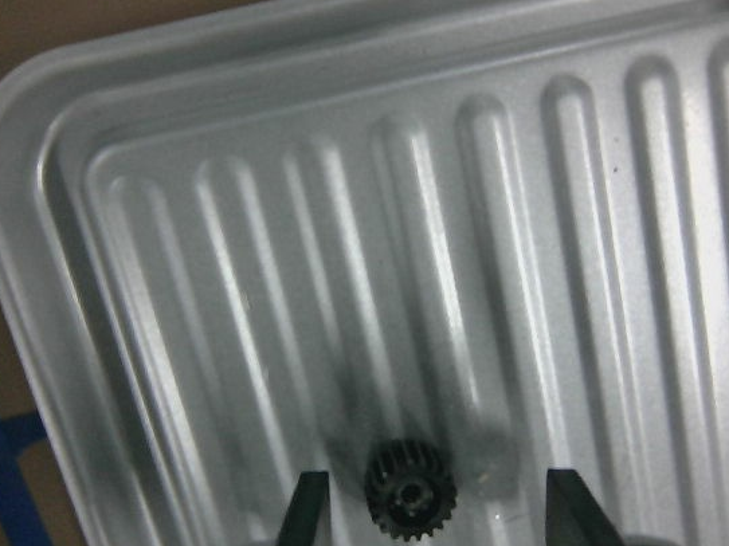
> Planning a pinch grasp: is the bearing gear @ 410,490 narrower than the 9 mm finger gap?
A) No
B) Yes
A
